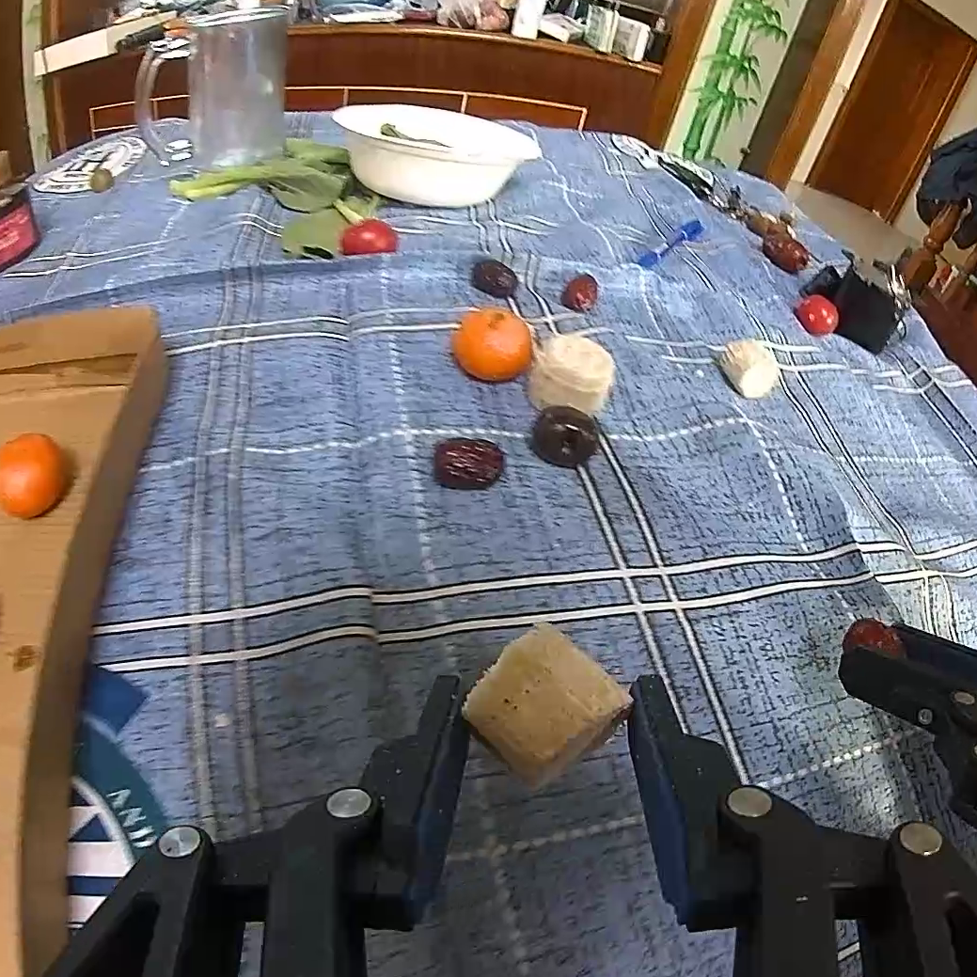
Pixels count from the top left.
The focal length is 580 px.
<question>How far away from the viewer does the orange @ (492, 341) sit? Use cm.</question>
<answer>23.7</answer>
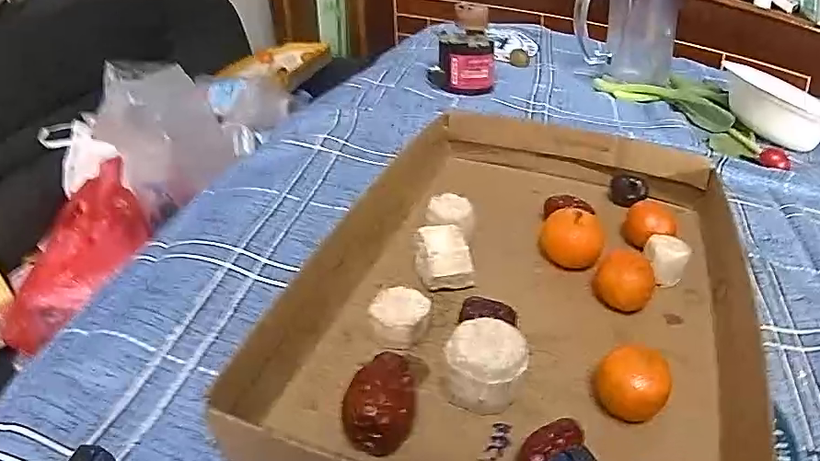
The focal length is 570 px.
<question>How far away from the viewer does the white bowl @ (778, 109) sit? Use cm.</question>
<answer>39.5</answer>
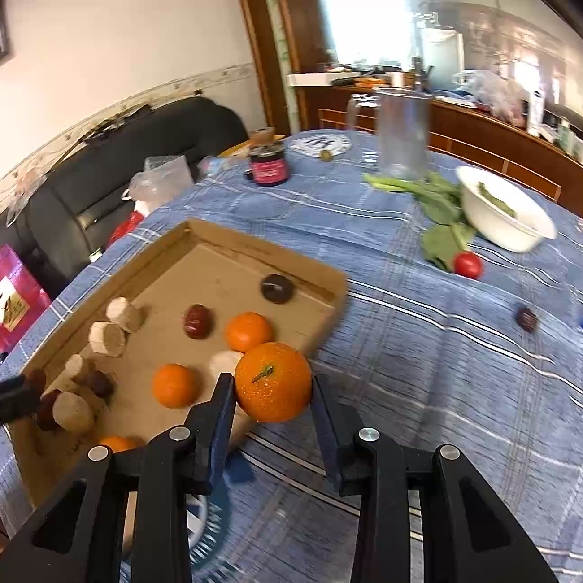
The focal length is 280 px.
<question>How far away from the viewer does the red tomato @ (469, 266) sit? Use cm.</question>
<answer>20.6</answer>
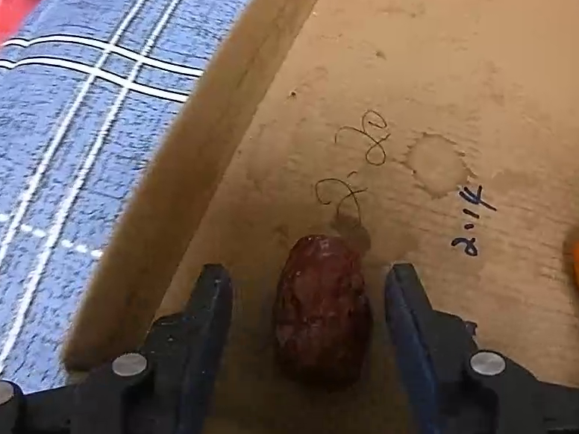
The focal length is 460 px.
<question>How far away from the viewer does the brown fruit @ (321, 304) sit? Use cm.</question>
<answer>11.3</answer>
